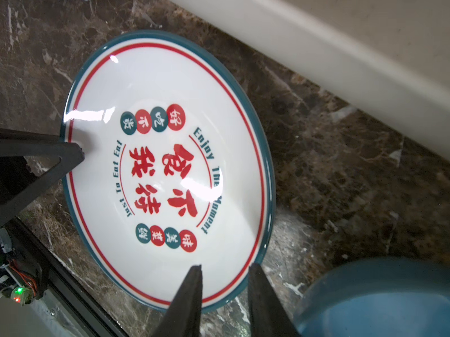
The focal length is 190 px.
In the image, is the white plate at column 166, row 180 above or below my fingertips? above
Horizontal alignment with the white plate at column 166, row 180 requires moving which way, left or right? left
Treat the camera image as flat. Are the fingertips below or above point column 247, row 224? below
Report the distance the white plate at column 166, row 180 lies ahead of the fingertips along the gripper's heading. about 7.4 centimeters
